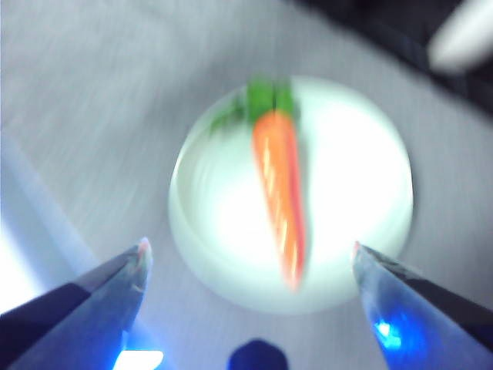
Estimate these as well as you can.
Prompt: How far must the end effector travel sideways and vertically to aim directly at the carrot?
Response: Right by 1.5cm, then up by 2.5cm.

Prompt: left shift needed to align gripper with the cream-white plate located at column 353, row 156?
Response: No.

Prompt: How deep is the carrot relative to the fingertips, in the gripper's pointing direction?
Response: About 18.6cm.

Prompt: How far to go forward till I'm level with the cream-white plate?
Response: About 18.1cm.

